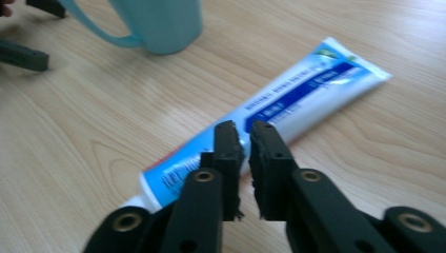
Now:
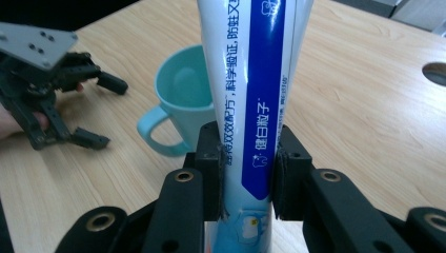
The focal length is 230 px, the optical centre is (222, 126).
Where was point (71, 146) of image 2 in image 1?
[5, 72]
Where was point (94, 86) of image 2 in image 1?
[27, 15]
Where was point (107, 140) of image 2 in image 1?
[45, 56]
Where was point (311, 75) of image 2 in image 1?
out of view
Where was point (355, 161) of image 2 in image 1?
[328, 26]
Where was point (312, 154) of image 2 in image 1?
[281, 28]
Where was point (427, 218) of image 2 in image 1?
on the gripper
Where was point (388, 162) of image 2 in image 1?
[364, 20]
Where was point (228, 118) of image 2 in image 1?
moved
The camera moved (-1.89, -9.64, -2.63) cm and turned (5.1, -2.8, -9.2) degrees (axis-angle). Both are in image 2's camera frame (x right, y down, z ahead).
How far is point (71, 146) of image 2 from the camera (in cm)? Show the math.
Match in image 1: (5, 72)
Lens distortion: small
With the camera's turn undone = (5, 72) rotated by (-5.1, 2.8, 9.2) degrees = (39, 64)
Parallax in y = 64 − 146 = -82 px
Pixels from centre = 64 − 126 = -62 px
Depth = (focal length × move down − pixels from centre × move ahead) / parallax = (230 × (-9.64) − (-62) × (-2.63)) / (-82) = (-2217.2 − 163.06) / (-82) = -2380.26 / (-82) = 29.0 cm
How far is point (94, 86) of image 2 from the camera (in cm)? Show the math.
Match in image 1: (27, 15)
Lens distortion: small
With the camera's turn undone = (27, 15) rotated by (-5.1, 2.8, 9.2) degrees = (70, 16)
Parallax in y = 16 − 86 = -70 px
Pixels from centre = 16 − 126 = -110 px
Depth = (focal length × move down − pixels from centre × move ahead) / parallax = (230 × (-9.64) − (-110) × (-2.63)) / (-70) = (-2217.2 − 289.3) / (-70) = -2506.5 / (-70) = 35.8 cm
